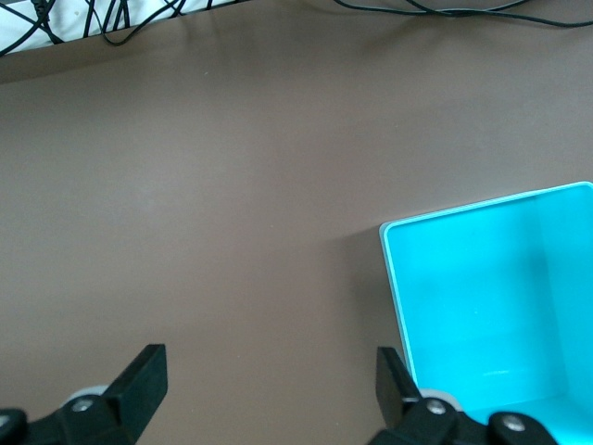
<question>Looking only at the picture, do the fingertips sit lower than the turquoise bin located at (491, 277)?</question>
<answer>yes</answer>
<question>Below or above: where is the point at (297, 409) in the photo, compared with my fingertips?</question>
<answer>below</answer>
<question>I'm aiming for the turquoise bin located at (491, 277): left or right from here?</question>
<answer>right</answer>
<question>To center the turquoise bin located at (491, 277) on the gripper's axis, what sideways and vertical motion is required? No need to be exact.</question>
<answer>290 millimetres right / 57 millimetres down</answer>
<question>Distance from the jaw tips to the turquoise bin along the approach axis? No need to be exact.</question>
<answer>approximately 339 millimetres</answer>
